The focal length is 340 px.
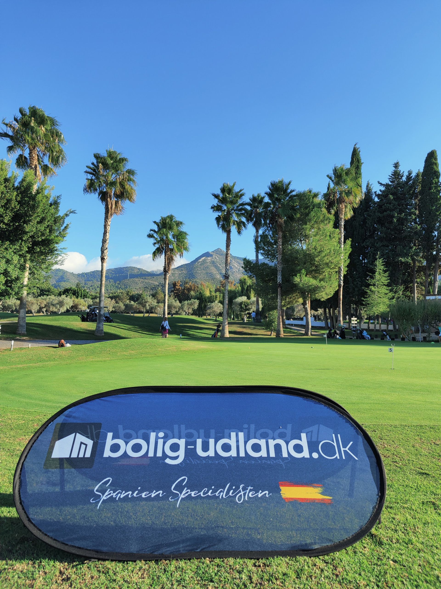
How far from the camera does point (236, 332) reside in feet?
134

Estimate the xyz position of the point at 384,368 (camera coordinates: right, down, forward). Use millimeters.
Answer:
(5970, 2677, 12453)

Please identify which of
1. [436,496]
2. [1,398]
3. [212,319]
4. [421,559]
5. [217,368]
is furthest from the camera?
[212,319]

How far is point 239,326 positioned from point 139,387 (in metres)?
42.3

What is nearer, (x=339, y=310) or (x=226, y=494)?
(x=226, y=494)

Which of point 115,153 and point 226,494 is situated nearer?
point 226,494

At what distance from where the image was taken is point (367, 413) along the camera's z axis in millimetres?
6109

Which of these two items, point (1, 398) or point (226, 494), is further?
point (1, 398)

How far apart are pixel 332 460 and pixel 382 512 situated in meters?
0.95

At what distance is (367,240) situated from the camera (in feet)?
171

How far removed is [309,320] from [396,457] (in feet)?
122

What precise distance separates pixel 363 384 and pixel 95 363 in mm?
10408

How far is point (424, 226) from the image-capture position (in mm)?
51094

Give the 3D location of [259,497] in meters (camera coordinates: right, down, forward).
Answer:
(0.29, 1.51, 2.54)

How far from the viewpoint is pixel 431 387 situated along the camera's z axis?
878cm

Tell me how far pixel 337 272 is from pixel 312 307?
21982 millimetres

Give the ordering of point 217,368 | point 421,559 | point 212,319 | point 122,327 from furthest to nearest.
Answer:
point 212,319 → point 122,327 → point 217,368 → point 421,559

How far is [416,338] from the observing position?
37.9m

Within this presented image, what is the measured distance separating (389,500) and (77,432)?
9.47 ft

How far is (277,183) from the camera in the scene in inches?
1366

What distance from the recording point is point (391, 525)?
281cm

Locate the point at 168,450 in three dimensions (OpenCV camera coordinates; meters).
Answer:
(-0.40, 1.19, 2.61)

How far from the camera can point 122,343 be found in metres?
19.9
